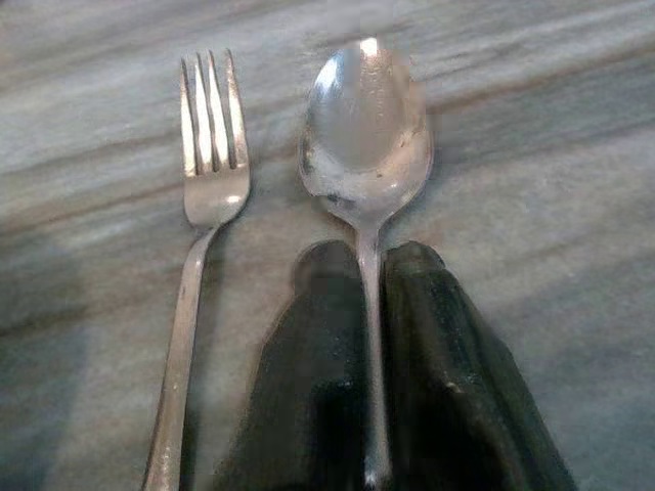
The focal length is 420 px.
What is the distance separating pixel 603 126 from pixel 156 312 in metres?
0.140

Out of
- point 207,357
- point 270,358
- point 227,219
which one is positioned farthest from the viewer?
point 227,219

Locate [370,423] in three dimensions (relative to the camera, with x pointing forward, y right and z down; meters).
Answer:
(0.076, 0.008, 0.034)

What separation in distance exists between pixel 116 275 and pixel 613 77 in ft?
0.563

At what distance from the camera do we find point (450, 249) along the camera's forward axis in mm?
106

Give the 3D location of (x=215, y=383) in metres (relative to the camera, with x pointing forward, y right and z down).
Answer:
(0.093, -0.026, 0.033)

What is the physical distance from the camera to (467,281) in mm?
99

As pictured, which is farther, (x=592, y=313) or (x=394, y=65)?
(x=394, y=65)

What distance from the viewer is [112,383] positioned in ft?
0.320

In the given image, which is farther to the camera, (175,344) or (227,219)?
(227,219)

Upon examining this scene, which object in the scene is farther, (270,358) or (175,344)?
(175,344)

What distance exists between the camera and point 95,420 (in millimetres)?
92

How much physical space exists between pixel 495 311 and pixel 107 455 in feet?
0.293

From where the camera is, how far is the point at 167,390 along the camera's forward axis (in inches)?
3.66

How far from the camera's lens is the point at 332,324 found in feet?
0.230

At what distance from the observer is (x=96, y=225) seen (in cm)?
13.6

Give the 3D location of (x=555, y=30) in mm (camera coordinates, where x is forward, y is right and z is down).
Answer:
(164, 89, -82)

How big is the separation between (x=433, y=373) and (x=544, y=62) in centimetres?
13.8

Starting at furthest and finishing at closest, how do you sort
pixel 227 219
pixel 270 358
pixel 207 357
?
pixel 227 219, pixel 207 357, pixel 270 358

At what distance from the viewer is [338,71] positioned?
0.414 feet

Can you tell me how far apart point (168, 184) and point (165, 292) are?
1.80 inches

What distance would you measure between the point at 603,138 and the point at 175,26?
22.6cm

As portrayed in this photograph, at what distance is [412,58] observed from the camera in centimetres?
16.9
